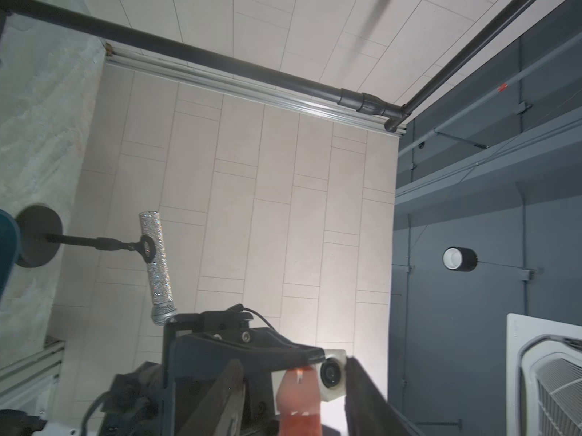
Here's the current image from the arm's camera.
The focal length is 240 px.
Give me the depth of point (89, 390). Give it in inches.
Point (89, 390) sits about 23.2 in away.
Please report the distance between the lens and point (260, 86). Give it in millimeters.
It's 770 mm away.
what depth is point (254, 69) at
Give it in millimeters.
The depth is 417 mm.
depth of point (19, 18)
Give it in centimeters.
Maybe 41.5 cm.
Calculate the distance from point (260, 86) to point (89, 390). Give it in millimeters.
Somewhere around 888 mm.
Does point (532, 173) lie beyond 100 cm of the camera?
yes
